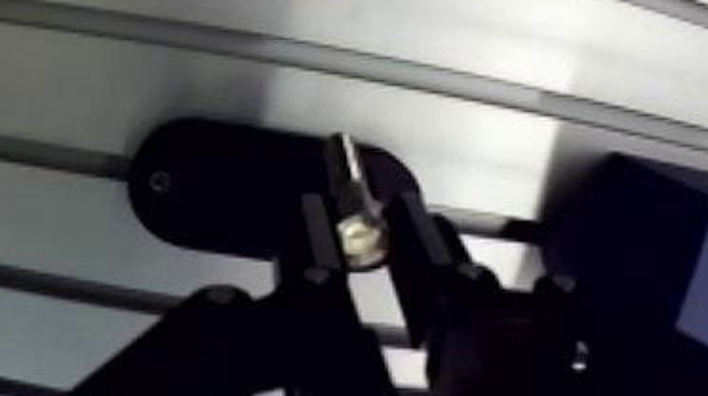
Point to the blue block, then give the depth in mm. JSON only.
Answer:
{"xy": [686, 257], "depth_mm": 223}

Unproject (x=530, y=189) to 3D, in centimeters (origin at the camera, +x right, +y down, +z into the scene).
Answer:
(6.8, -0.3, 27.8)

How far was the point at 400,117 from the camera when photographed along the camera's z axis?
26.2 centimetres

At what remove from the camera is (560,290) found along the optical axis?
13.9 centimetres

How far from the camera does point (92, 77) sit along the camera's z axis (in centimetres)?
23.8

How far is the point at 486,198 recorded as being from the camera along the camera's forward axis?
0.905ft

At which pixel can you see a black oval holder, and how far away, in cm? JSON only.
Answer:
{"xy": [198, 181], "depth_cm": 24.3}

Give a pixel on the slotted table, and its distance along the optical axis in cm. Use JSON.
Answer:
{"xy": [0, 39], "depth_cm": 22.8}

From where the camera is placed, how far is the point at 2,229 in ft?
0.808

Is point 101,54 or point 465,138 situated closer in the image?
point 101,54

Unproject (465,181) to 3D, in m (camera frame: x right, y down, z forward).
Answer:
(0.042, -0.006, 0.273)

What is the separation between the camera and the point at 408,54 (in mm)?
255

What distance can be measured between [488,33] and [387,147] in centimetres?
5.6

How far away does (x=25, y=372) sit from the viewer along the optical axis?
26.3cm

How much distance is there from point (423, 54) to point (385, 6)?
0.071 feet

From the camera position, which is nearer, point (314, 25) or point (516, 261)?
point (314, 25)

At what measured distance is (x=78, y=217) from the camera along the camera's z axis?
251 millimetres

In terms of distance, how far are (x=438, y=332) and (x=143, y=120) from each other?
14.7cm

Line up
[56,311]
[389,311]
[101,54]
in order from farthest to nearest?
[389,311], [56,311], [101,54]

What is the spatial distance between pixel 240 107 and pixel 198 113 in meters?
0.015
